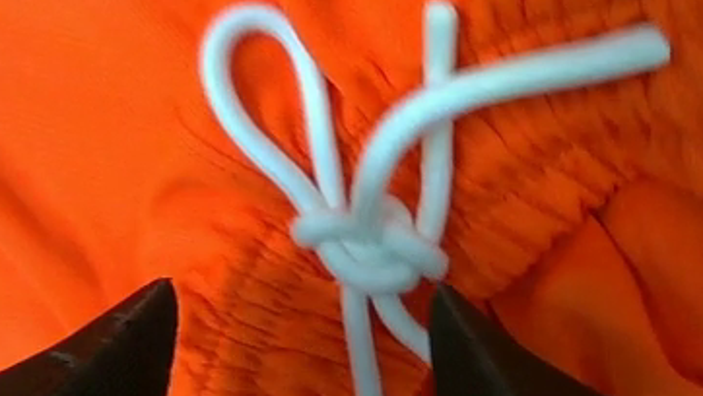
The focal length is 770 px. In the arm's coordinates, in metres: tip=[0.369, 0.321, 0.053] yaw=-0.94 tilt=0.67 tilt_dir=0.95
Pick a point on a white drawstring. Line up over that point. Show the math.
White drawstring: pixel (366, 237)
Spot straight below the gripper: (305, 293)
Gap right in the image ≈ 0.013 m
Gap up in the image ≈ 0.014 m
Image right, in the arm's axes = (cos(yaw), sin(yaw)) = (cos(-0.94), sin(-0.94)) = (0.590, -0.808)
Image up, in the arm's axes = (-sin(yaw), cos(yaw)) = (0.808, 0.590)
Move = gap right · image right + gap up · image up = 0.013 · (0.590, -0.808) + 0.014 · (0.808, 0.590) = (0.019, -0.002) m
Target = tip + move = (0.369, 0.321) + (0.019, -0.002) = (0.388, 0.319) m
Distance to move = √(0.019² + (-0.002)²) = 0.019 m
Lined up already (within 0.02 m)? 0.019 < 0.02, so yes
